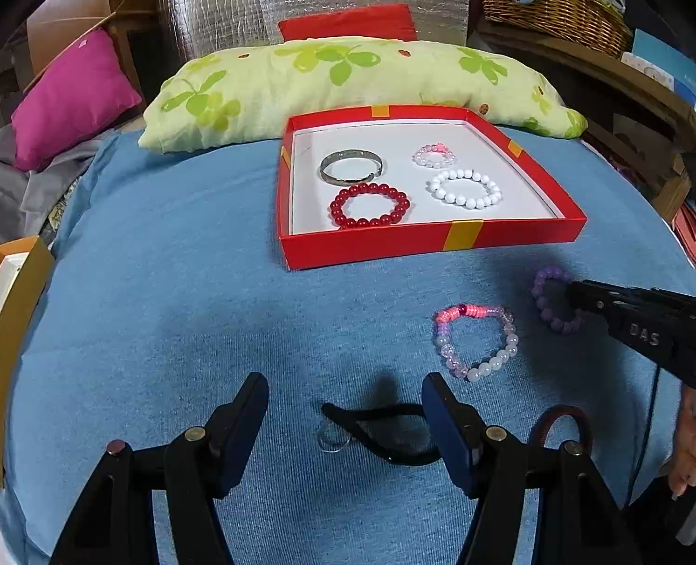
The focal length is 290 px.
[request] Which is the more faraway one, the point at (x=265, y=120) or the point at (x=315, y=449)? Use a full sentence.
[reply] Looking at the point at (x=265, y=120) and the point at (x=315, y=449), the one further back is the point at (x=265, y=120).
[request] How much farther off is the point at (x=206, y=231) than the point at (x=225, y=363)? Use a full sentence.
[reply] The depth of the point at (x=206, y=231) exceeds that of the point at (x=225, y=363) by 81 mm.
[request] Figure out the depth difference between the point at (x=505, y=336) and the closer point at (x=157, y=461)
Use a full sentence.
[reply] Behind the point at (x=157, y=461), at a greater camera distance, sits the point at (x=505, y=336), by 100 mm.
